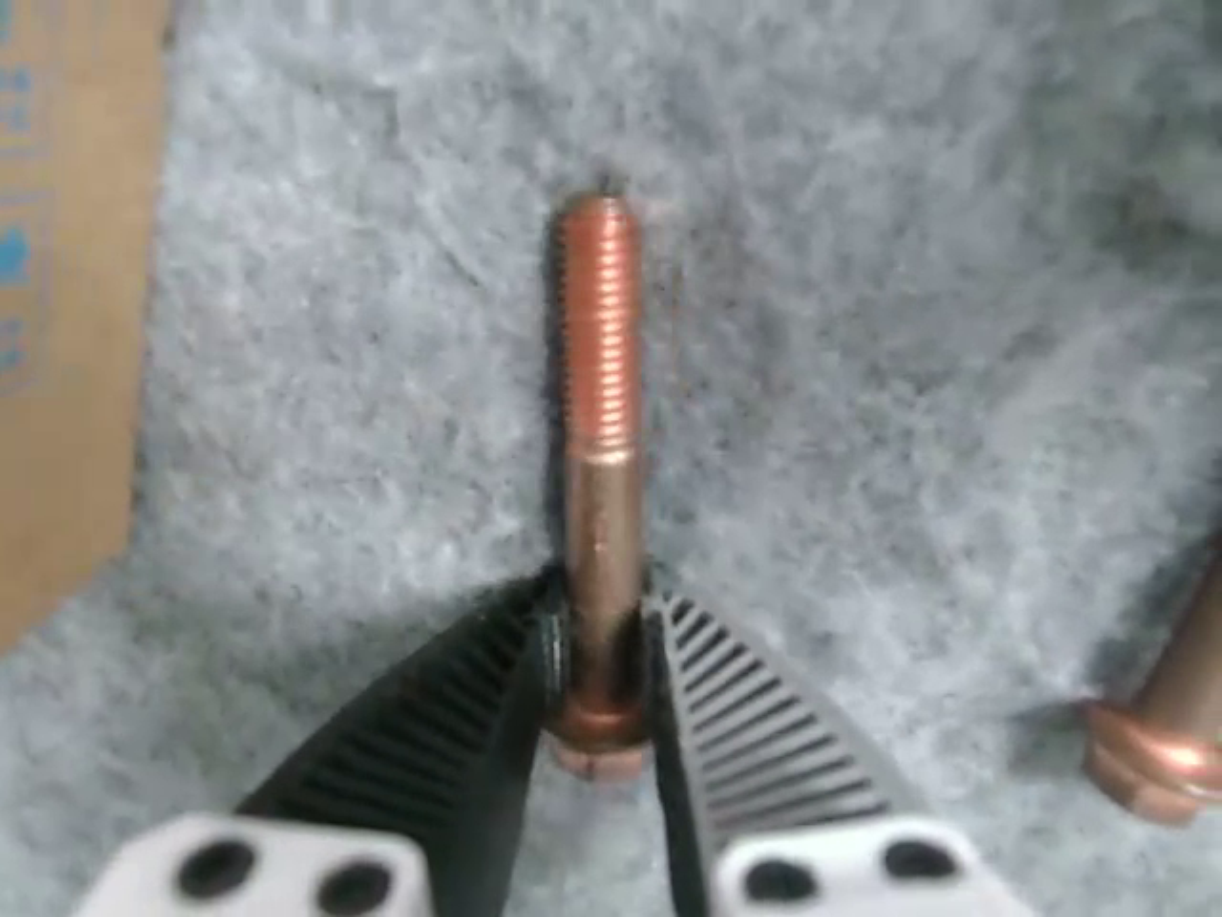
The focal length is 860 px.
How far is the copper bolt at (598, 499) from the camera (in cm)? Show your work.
Real span: about 7.1 cm
Endpoints: (598, 195), (598, 776)
Span in the image = 776 - 195 = 581 px
Depth = focal length * real span / span in the image = 860 * 7.1 / 581 = 10.5 cm
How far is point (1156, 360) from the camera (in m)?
0.097
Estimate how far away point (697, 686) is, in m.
0.098
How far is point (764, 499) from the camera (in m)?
0.107
